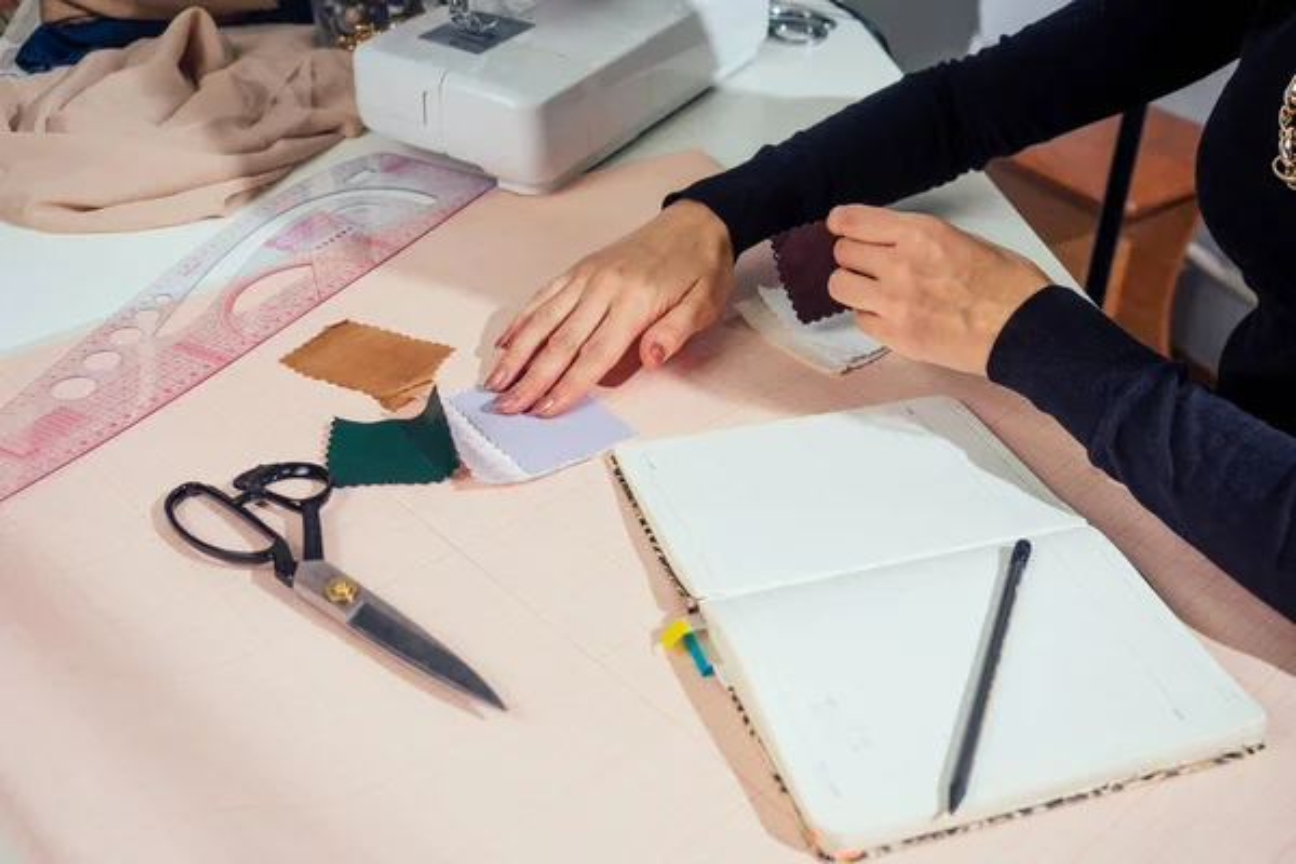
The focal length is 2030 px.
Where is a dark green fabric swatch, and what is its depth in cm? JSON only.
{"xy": [394, 450], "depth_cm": 114.9}
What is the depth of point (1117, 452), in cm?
108.0
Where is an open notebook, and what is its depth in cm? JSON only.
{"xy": [906, 618], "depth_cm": 100.7}
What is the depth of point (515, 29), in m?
1.461
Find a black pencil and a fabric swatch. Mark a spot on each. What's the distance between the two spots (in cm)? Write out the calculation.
Black pencil: pixel (983, 679), depth ≈ 96.9 cm
Fabric swatch: pixel (543, 430), depth ≈ 116.9 cm
Gap in the image plane ≈ 25.0 cm
Depth gap = 116.9 - 96.9 = 20.0 cm
Straight-line distance = √(gap in the image plane² + depth gap²) = √(25.0² + 20.0²) = 32.0 cm
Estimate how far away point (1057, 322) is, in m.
1.128
